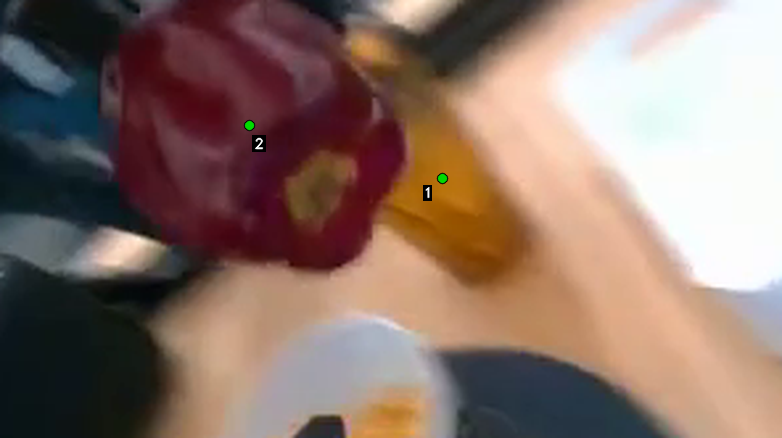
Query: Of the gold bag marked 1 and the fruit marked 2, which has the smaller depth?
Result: The fruit
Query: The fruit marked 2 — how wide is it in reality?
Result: 7.3 centimetres
